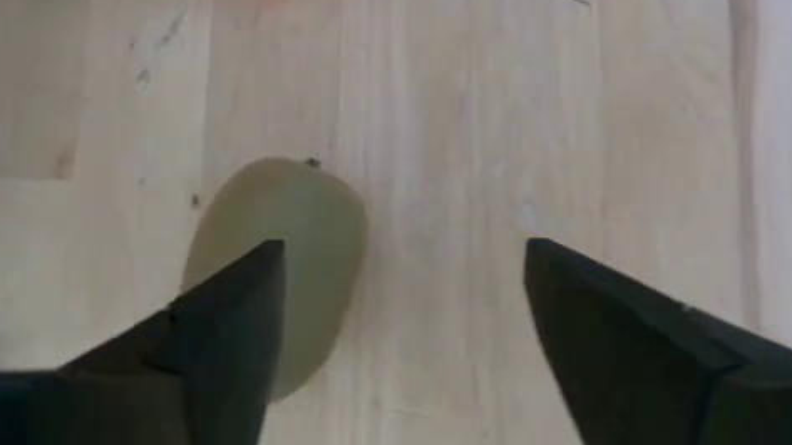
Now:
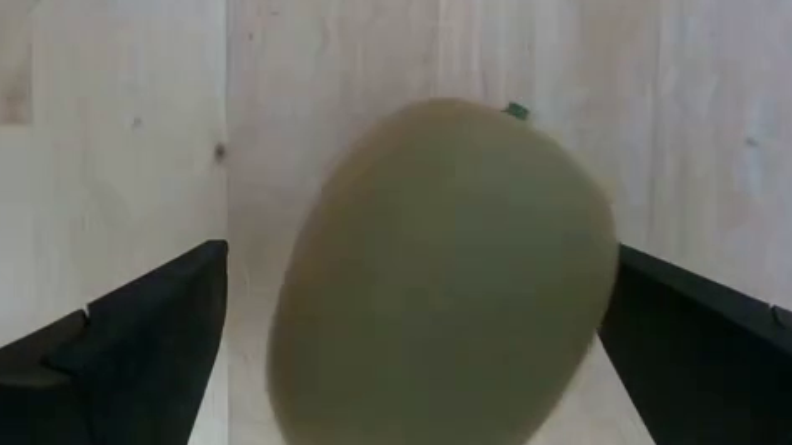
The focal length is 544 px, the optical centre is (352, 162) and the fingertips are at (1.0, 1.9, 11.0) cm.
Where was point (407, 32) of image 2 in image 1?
[318, 127]
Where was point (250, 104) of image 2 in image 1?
[216, 170]
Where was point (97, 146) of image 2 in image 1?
[115, 195]
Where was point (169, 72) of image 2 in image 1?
[166, 149]
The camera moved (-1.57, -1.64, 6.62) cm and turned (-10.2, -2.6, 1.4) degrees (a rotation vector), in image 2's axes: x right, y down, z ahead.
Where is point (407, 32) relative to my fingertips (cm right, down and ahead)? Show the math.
Match in image 1: (318, 127)
Lens distortion: small
Corrected for the turn = (318, 127) rotated by (10.2, 2.6, -1.4) degrees = (340, 28)
Shift in x = 340 − 407 = -67 px
Pixels from centre = 340 − 352 = -12 px
Depth = (focal length × move right − pixels from centre × move ahead) / shift = (544 × (-1.57) − (-12) × 6.62) / (-67) = (-854.08 − (-79.44)) / (-67) = -774.64 / (-67) = 11.6 cm
Right of the camera = (x − centre x) × depth / focal length = (407 − 352) × 11.6 / 544 = 1.2 cm
Down from the camera = (y − centre y) × depth / focal length = (32 − 162) × 11.6 / 544 = -2.8 cm
Offset = (right, down, depth) − fingertips = (1.2, -2.8, 11.6) − (1.0, 1.9, 11.0) = (0.2, -4.7, 0.6) cm
Between the fingers? no
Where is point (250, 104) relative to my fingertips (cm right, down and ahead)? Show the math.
Match in image 1: (216, 170)
Lens distortion: small
Corrected for the turn = (216, 170) rotated by (10.2, 2.6, -1.4) degrees = (240, 76)
Shift in y = 76 − 104 = -28 px
Pixels from centre = 76 − 162 = -86 px
Depth = (focal length × move down − pixels from centre × move ahead) / shift = (544 × (-1.64) − (-86) × 6.62) / (-28) = (-892.16 − (-569.32)) / (-28) = -322.84 / (-28) = 11.5 cm
Right of the camera = (x − centre x) × depth / focal length = (250 − 352) × 11.5 / 544 = -2.2 cm
Down from the camera = (y − centre y) × depth / focal length = (104 − 162) × 11.5 / 544 = -1.2 cm
Offset = (right, down, depth) − fingertips = (-2.2, -1.2, 11.5) − (1.0, 1.9, 11.0) = (-3.2, -3.1, 0.5) cm
Between the fingers? no
